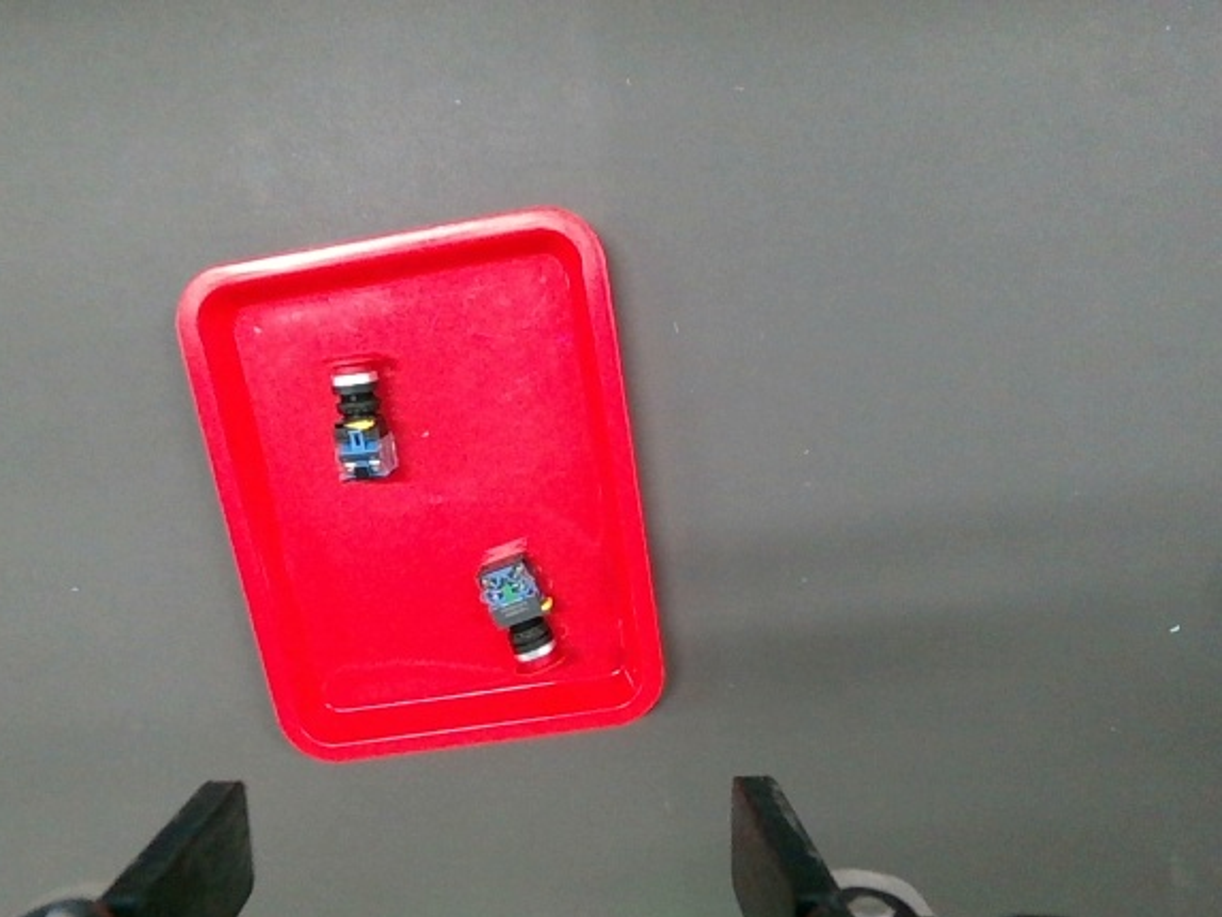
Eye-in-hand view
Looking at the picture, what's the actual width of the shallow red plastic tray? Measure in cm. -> roughly 26.4 centimetres
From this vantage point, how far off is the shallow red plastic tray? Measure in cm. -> roughly 52.3 centimetres
